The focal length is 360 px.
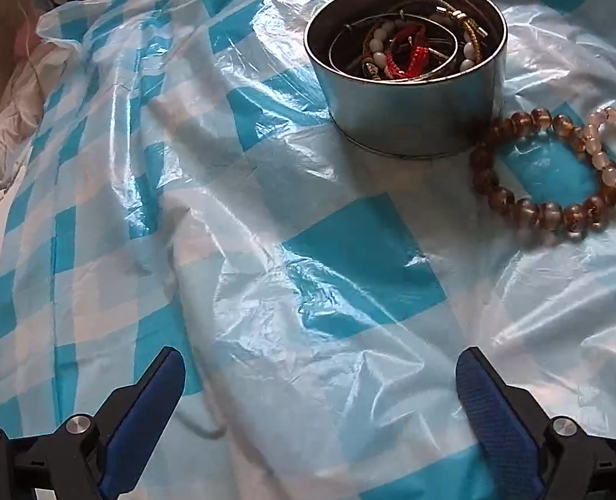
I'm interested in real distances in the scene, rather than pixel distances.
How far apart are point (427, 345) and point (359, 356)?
0.96 inches

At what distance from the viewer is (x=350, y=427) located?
4.01 inches

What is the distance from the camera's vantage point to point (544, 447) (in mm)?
59

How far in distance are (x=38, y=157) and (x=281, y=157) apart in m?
0.341

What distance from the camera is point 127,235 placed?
0.218m

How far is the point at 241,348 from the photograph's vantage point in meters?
0.130

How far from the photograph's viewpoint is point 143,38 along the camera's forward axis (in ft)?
1.143

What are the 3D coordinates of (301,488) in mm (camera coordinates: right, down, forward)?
(-3, 75, 94)

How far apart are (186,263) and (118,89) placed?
24.1 cm

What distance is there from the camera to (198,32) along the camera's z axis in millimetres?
267

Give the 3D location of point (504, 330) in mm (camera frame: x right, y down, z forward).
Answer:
(70, 29, 111)

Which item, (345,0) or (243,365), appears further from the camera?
(345,0)

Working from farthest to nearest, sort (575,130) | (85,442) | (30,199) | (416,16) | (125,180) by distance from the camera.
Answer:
(30,199)
(125,180)
(416,16)
(575,130)
(85,442)

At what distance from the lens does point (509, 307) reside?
115mm

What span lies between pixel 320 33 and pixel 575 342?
181 mm

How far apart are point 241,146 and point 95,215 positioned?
13.4 cm

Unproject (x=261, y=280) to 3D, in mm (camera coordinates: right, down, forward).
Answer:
(-20, 13, 152)

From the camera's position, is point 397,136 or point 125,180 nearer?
point 397,136

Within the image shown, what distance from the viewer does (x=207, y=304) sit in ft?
0.484

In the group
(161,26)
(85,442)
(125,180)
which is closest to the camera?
(85,442)

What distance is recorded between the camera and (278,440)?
0.105 meters

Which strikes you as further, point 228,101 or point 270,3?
point 270,3

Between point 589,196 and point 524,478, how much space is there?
0.117m
